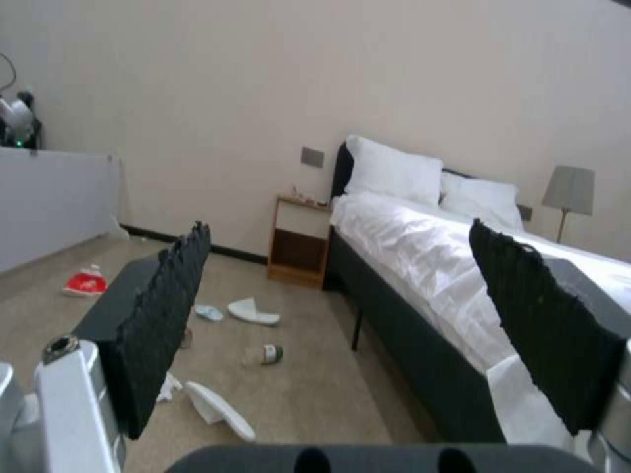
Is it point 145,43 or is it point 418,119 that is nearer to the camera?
point 145,43

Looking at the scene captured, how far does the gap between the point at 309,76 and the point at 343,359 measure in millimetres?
1650

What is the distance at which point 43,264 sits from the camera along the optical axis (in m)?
1.591

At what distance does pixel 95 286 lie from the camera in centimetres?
143.5

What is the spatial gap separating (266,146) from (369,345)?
1393 mm

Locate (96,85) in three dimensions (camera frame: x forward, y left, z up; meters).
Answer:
(2.239, 1.536, 0.799)

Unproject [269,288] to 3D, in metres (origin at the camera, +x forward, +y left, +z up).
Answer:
(2.098, 0.299, -0.249)

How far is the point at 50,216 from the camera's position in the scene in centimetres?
162.9

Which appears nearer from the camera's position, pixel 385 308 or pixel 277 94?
pixel 385 308

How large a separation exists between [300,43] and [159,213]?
1.423m

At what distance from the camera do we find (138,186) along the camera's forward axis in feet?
7.727

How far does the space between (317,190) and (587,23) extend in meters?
2.431

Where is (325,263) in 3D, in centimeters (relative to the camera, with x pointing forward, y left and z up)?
(231.3, -6.7, -13.9)

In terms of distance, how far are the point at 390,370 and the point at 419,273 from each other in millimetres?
611

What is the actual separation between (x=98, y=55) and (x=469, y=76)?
2761 millimetres

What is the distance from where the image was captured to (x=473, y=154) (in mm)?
2672

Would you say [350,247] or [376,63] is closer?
[350,247]

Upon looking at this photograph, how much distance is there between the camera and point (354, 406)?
3.852 ft

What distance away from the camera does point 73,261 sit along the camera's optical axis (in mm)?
1729

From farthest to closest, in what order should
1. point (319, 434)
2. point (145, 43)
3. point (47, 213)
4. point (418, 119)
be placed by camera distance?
point (418, 119)
point (145, 43)
point (47, 213)
point (319, 434)

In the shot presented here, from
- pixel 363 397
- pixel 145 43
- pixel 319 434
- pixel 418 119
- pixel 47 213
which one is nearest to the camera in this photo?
pixel 319 434

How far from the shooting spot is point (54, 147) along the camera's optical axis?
2.247 meters

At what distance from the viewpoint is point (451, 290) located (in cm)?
80.5
